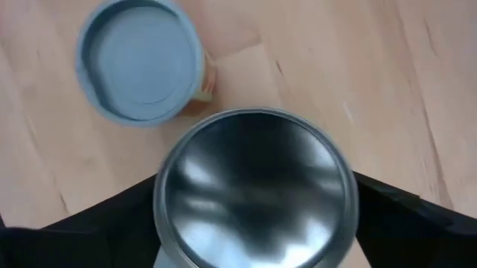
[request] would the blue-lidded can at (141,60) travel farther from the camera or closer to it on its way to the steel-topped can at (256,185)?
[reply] closer
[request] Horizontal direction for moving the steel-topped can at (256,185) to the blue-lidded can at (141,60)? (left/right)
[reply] left
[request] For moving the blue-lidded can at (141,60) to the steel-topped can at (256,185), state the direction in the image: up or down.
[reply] down
